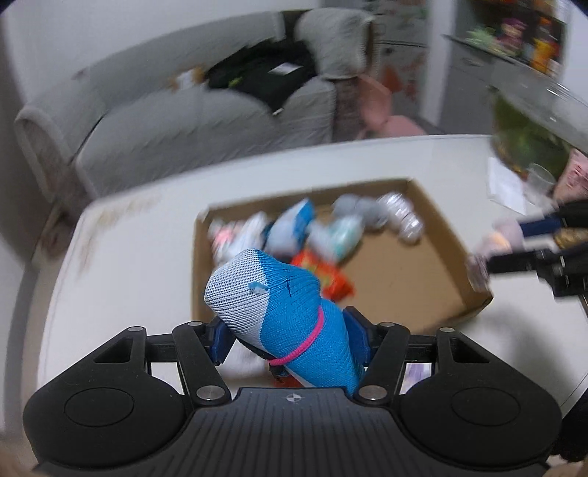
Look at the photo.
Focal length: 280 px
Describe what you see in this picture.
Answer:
A black gripper is over a white table, where a shallow cardboard box holds several rolled-up bundles of fabric in white, grey, blue and red. On the right, another dark gripper reaches in near a pale bundle at the edge of the box. A grey sofa with dark fabric draped over it is blurred in the background.
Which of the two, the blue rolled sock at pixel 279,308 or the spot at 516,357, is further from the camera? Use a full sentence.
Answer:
Of the pair the blue rolled sock at pixel 279,308 and the spot at 516,357, the one farther out is the spot at 516,357.
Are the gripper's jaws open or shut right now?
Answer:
They are closed around a blue and white bundle.
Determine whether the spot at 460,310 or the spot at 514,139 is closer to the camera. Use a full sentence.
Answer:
Depth-wise, of the spot at 460,310 and the spot at 514,139, the nearer is the spot at 460,310.
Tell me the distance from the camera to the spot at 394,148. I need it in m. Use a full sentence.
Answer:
The camera sees the spot at 394,148 at a depth of 0.474 metres.
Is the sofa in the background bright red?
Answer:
No, it's grey.
